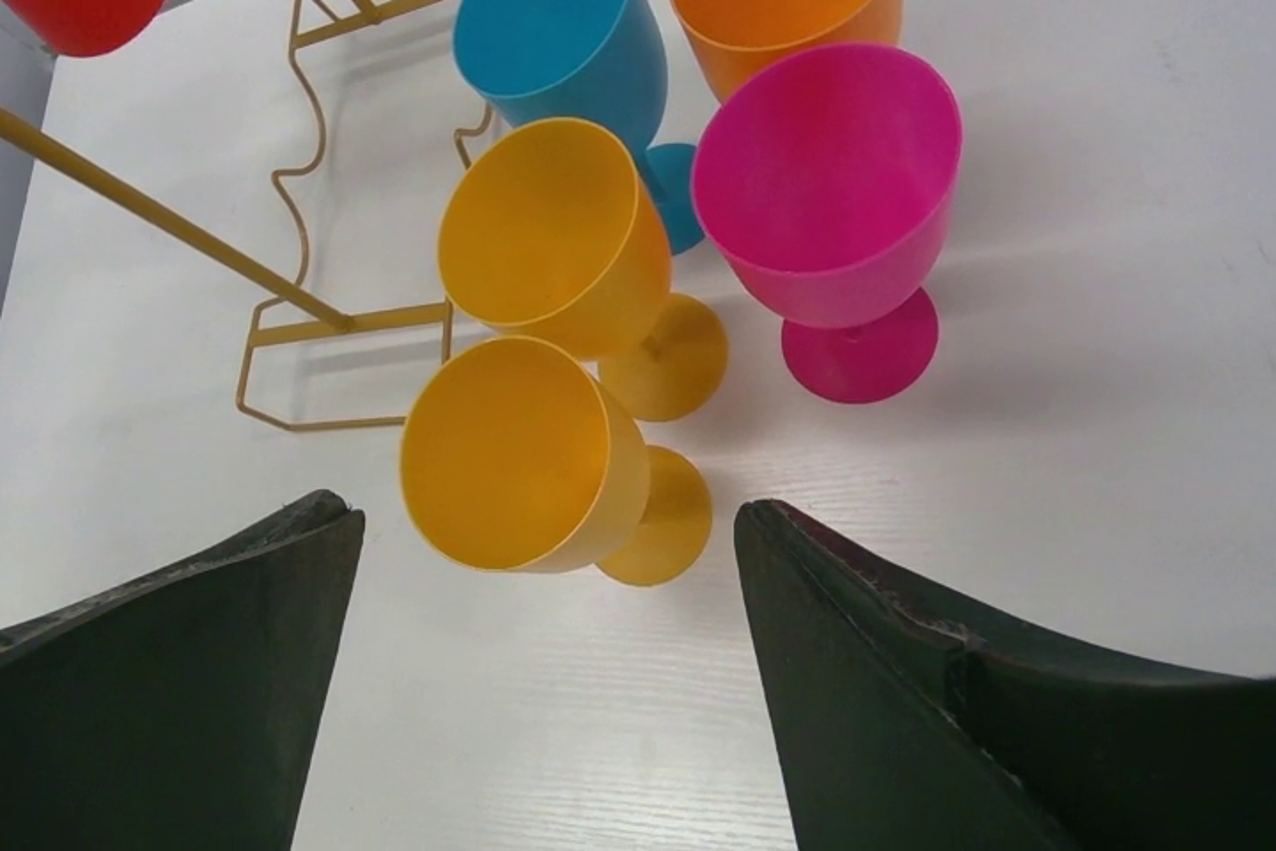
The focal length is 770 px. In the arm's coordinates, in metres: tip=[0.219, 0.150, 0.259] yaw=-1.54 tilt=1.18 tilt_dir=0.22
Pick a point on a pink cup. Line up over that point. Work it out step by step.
Pink cup: at (826, 163)
Going straight down, the gripper lands at: (768, 586)
Offset right in the picture ≈ 0.052 m
Offset up in the picture ≈ 0.153 m
Picture right, in the arm's axes = (cos(yaw), sin(yaw)) = (cos(-1.54), sin(-1.54)) = (0.031, -1.000)
Picture up, in the arm's axes = (-sin(yaw), cos(yaw)) = (1.000, 0.031)
Move = offset right * picture right + offset up * picture up = 0.052 * (0.031, -1.000) + 0.153 * (1.000, 0.031) = (0.155, -0.047) m
Target = tip + move = (0.219, 0.150) + (0.155, -0.047) = (0.374, 0.103) m
Length of the move = sqrt(0.155^2 + (-0.047)^2) = 0.162 m
Lined up to begin with (within 0.02 m)? 0.162 >= 0.02, so no
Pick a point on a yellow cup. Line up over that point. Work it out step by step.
Yellow cup: at (539, 488)
Going straight down, the gripper lands at: (768, 586)
Offset right in the picture ≈ -0.079 m
Offset up in the picture ≈ 0.038 m
Picture right, in the arm's axes = (cos(yaw), sin(yaw)) = (cos(-1.54), sin(-1.54)) = (0.031, -1.000)
Picture up, in the arm's axes = (-sin(yaw), cos(yaw)) = (1.000, 0.031)
Move = offset right * picture right + offset up * picture up = -0.079 * (0.031, -1.000) + 0.038 * (1.000, 0.031) = (0.036, 0.080) m
Target = tip + move = (0.219, 0.150) + (0.036, 0.080) = (0.255, 0.230) m
Length of the move = sqrt(0.036^2 + 0.080^2) = 0.088 m
Lined up to begin with (within 0.02 m)? 0.088 >= 0.02, so no
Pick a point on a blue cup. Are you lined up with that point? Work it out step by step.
Blue cup: at (539, 62)
Going straight down, the gripper lands at: (768, 586)
Offset right in the picture ≈ -0.067 m
Offset up in the picture ≈ 0.232 m
Picture right, in the arm's axes = (cos(yaw), sin(yaw)) = (cos(-1.54), sin(-1.54)) = (0.031, -1.000)
Picture up, in the arm's axes = (-sin(yaw), cos(yaw)) = (1.000, 0.031)
Move = offset right * picture right + offset up * picture up = -0.067 * (0.031, -1.000) + 0.232 * (1.000, 0.031) = (0.230, 0.074) m
Target = tip + move = (0.219, 0.150) + (0.230, 0.074) = (0.449, 0.224) m
Length of the move = sqrt(0.230^2 + 0.074^2) = 0.242 m
Lined up (within 0.02 m)? 0.242 >= 0.02, so no
